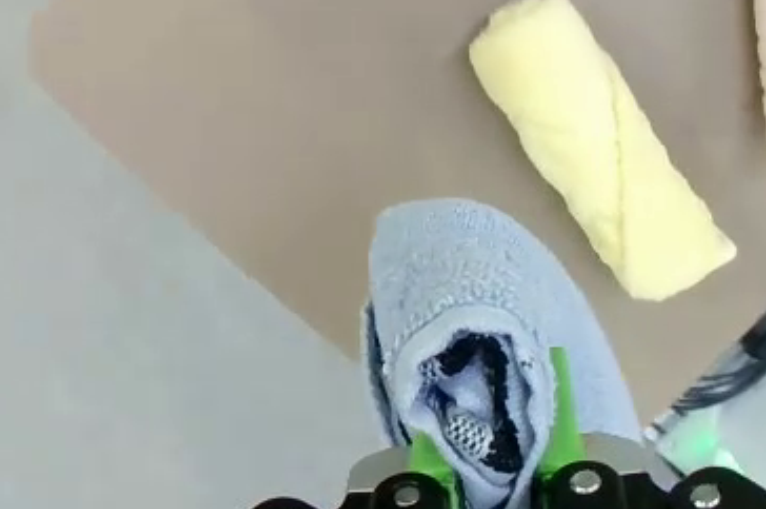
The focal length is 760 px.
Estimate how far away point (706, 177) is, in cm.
59.9
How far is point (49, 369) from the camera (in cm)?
158.7
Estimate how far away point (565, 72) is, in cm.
46.3
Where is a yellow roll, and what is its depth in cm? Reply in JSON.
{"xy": [541, 68], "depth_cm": 46.3}
